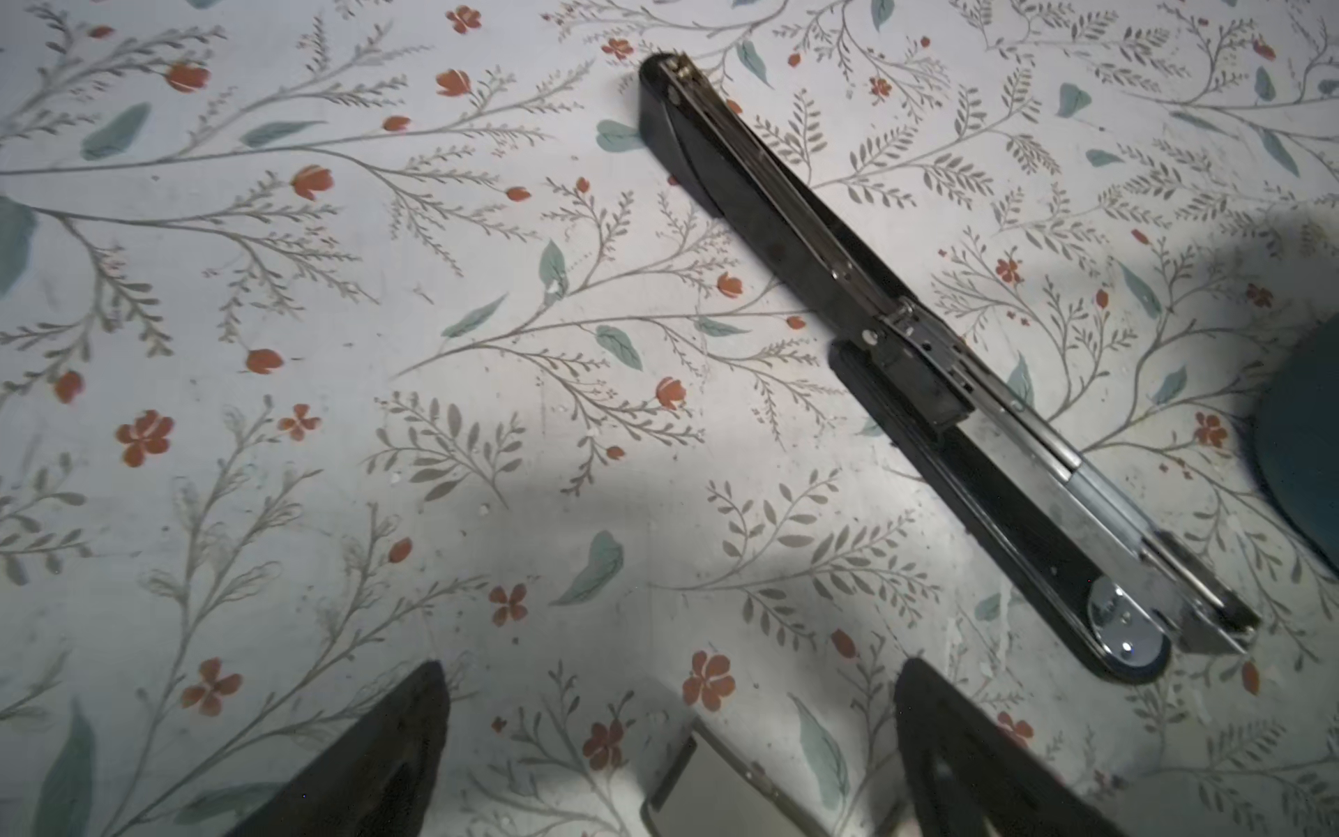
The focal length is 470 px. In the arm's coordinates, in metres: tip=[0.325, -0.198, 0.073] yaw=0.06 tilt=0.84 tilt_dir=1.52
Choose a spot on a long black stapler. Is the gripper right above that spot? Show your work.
Long black stapler: pixel (1123, 591)
Spot straight below the gripper: (643, 662)
Gap right in the image ≈ 0.153 m
Gap up in the image ≈ 0.018 m
Image right, in the arm's axes = (cos(yaw), sin(yaw)) = (cos(0.06), sin(0.06)) = (0.998, 0.060)
Image up, in the arm's axes = (-sin(yaw), cos(yaw)) = (-0.060, 0.998)
Move = gap right × image right + gap up × image up = 0.153 × (0.998, 0.060) + 0.018 × (-0.060, 0.998) = (0.152, 0.027) m
Goal = tip + move = (0.325, -0.198) + (0.152, 0.027) = (0.477, -0.171) m
Length of the move = √(0.152² + 0.027²) = 0.154 m
Lined up (within 0.02 m)? 0.154 ≥ 0.02, so no
